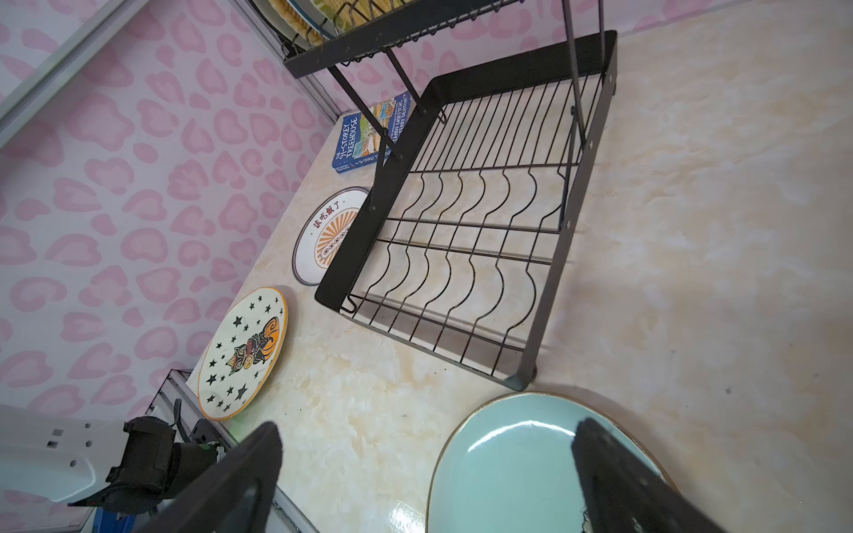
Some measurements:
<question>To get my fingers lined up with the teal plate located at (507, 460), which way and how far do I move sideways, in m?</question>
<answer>right: 0.077</answer>
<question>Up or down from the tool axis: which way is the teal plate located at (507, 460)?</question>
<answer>down</answer>
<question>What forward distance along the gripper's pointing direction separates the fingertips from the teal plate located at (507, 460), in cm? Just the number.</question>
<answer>10.4</answer>
